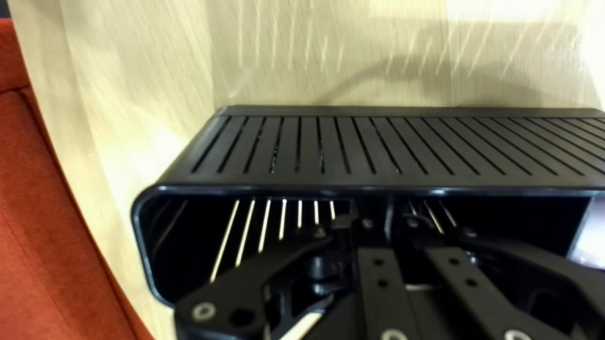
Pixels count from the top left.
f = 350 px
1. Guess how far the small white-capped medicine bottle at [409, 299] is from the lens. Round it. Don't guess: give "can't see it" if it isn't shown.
can't see it
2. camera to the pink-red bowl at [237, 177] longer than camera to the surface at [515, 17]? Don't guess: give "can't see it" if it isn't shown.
can't see it
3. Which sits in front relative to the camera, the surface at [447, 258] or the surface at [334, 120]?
The surface at [447, 258].
